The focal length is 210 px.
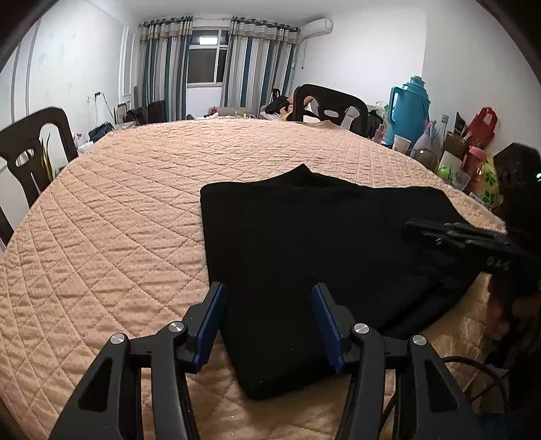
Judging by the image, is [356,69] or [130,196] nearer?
[130,196]

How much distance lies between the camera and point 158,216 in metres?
0.19

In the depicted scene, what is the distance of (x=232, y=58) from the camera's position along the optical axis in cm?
300.6

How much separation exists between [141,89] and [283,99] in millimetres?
2793

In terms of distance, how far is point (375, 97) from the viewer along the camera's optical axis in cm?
207.2

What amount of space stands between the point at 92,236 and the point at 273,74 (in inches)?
184.03

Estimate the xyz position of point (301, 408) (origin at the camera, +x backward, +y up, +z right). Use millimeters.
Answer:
(-78, -91, 17)

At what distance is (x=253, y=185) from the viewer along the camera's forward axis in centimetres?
21.6

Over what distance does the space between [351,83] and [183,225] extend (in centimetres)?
339.0

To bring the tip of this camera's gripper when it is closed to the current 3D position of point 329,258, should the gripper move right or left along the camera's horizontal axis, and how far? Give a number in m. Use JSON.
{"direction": "right", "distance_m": 0.048}

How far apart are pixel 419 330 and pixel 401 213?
0.15 meters

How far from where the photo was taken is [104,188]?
0.22m

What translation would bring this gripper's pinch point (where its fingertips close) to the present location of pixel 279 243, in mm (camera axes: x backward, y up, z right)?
(-30, 26, 10)

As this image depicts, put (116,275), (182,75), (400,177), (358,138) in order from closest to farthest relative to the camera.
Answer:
1. (116,275)
2. (400,177)
3. (358,138)
4. (182,75)

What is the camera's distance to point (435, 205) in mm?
250

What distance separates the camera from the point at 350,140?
0.60 meters

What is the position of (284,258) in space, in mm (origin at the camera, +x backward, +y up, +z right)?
(-150, -18, 12)

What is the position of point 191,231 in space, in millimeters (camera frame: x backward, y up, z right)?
(-176, 1, -67)

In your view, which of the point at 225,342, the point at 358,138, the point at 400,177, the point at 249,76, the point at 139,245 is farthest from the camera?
the point at 249,76

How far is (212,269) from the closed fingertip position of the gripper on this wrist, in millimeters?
39

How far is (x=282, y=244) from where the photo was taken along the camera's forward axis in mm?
161

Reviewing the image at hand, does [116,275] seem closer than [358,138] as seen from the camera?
Yes

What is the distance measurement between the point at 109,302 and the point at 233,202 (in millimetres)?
139

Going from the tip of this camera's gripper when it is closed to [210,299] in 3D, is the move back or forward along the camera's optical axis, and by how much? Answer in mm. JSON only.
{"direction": "back", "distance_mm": 32}

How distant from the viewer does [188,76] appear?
3047 millimetres

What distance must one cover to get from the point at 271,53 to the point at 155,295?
4.79 metres

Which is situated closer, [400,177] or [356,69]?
[400,177]
